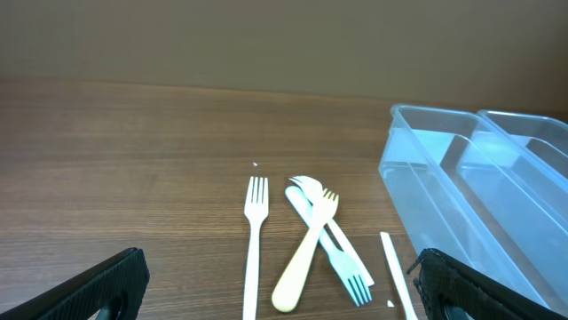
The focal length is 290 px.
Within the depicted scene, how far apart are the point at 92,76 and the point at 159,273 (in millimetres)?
484

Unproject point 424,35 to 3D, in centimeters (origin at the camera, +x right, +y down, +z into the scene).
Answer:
(28.7, -25.7, 58.6)

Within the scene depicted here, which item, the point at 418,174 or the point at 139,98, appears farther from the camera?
the point at 139,98

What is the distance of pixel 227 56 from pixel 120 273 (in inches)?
21.59

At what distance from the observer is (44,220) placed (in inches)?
11.44

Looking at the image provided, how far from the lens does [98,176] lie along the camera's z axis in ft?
1.155

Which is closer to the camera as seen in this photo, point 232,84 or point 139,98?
point 139,98

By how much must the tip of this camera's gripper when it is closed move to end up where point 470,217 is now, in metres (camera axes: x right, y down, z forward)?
(0.150, 0.011, 0.133)

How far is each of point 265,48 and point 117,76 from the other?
11.82 inches

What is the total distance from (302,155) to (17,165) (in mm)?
368

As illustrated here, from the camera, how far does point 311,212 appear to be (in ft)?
1.092

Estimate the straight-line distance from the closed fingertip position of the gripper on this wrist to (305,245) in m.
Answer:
0.207

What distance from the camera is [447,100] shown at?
68.9 cm

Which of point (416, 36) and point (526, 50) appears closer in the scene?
point (416, 36)

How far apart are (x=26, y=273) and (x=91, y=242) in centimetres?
5.1

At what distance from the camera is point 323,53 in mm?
588

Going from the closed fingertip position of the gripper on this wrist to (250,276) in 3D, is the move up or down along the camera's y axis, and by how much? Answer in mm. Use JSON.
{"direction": "down", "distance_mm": 73}

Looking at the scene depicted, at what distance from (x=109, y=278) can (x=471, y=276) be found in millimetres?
94

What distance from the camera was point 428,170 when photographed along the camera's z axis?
11.48 inches

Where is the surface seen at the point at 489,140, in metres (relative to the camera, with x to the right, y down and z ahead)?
(0.276, -0.027, 0.384)

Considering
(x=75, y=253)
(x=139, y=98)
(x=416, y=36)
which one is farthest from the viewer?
(x=416, y=36)

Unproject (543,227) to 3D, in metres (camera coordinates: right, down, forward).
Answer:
(0.285, 0.073, 0.313)

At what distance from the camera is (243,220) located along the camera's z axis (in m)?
0.323

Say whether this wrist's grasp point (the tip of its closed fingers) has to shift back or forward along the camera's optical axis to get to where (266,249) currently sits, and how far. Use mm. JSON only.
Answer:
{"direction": "forward", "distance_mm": 200}

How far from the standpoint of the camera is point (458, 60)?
63.0 centimetres

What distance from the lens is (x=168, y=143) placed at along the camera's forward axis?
1.394ft

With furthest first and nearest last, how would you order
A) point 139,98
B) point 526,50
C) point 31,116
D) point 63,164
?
point 526,50 → point 139,98 → point 31,116 → point 63,164
